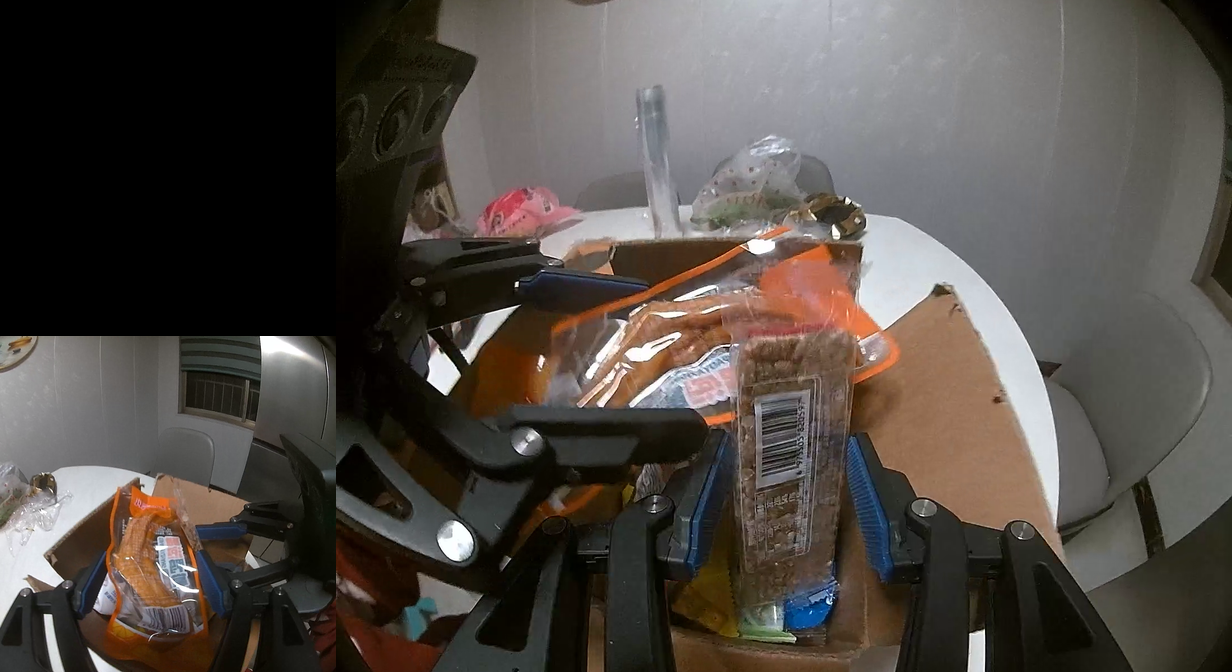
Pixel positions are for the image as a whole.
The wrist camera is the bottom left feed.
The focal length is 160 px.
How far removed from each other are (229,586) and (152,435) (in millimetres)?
1971

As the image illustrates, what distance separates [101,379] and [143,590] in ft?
4.694

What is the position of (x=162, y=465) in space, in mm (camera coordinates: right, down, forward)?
(-34, -269, 1089)

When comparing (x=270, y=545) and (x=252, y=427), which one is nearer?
(x=270, y=545)

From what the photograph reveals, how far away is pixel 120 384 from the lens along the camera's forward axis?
107.8 centimetres

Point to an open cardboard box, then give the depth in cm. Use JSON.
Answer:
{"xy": [81, 540], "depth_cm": 12.4}

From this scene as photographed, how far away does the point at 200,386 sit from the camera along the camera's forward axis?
1396mm

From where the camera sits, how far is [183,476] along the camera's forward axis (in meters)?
1.044

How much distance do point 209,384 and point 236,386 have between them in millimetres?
298

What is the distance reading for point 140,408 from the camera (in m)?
1.441

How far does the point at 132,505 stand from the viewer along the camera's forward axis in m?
0.153

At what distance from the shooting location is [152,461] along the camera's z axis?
2.065 m

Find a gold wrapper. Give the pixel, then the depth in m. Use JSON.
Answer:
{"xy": [44, 483], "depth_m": 0.411}

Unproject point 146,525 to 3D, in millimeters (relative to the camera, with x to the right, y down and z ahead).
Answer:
(-18, 19, 135)

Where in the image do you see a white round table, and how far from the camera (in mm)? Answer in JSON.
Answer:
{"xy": [91, 481], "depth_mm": 519}

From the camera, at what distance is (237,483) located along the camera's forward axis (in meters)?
1.800

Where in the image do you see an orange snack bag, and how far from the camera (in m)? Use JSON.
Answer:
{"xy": [151, 576], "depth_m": 0.107}

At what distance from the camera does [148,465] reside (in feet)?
6.558

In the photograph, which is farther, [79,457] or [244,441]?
[244,441]

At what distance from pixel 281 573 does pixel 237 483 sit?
1900 millimetres
